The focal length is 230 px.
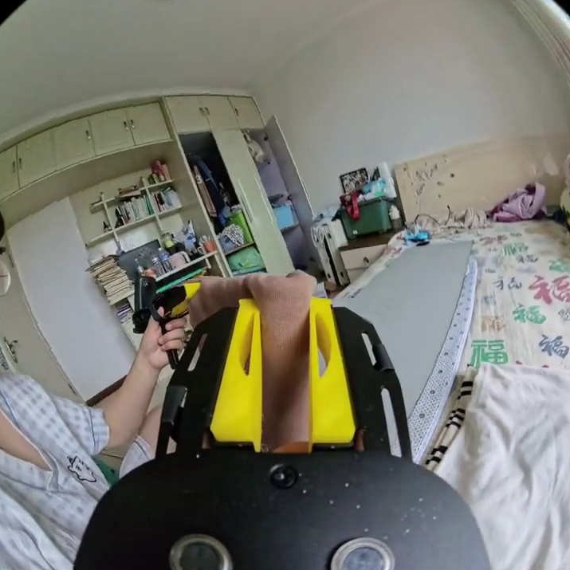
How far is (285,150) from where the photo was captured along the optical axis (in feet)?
9.930

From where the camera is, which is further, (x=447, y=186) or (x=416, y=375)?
(x=447, y=186)

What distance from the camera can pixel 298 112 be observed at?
8.621 ft

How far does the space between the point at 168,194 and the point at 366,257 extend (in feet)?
8.559

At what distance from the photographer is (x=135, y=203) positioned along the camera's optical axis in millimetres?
2390

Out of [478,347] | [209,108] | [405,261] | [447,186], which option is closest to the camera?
[478,347]

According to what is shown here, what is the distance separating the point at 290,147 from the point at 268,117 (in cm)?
67.1

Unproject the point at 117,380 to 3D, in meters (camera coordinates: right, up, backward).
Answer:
(-2.220, -1.215, -2.311)

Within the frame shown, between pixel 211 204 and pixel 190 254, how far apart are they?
0.665 meters

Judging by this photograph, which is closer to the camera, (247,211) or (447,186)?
(447,186)

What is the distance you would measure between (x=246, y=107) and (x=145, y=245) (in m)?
2.550

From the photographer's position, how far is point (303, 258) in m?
3.680

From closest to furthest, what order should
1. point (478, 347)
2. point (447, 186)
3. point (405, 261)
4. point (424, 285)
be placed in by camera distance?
1. point (478, 347)
2. point (424, 285)
3. point (405, 261)
4. point (447, 186)

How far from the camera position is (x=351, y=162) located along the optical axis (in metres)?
2.516

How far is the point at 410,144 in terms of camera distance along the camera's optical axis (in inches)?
77.03

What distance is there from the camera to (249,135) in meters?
2.995

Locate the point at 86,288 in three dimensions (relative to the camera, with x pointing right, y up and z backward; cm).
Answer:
(-244.1, 1.3, -213.7)

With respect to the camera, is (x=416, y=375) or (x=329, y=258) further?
(x=329, y=258)

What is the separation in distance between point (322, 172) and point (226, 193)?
131.6 centimetres

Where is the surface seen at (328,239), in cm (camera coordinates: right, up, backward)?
(49.8, 53.0, -256.7)

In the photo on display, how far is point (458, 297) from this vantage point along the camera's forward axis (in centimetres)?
72.0

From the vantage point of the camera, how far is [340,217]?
2589mm

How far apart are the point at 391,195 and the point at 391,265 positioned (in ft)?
4.176
